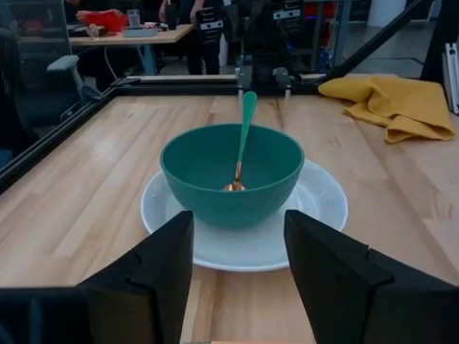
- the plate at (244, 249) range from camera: 30.7 centimeters
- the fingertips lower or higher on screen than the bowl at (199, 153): lower
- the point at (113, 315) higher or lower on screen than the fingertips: lower
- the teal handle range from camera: 38.7 centimeters
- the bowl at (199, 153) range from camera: 38.0 centimeters
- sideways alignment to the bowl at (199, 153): 2.9 centimeters left
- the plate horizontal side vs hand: right
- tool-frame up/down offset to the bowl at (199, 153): 5.0 centimeters down
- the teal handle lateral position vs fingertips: 3.1 centimeters right
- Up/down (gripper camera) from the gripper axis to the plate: down
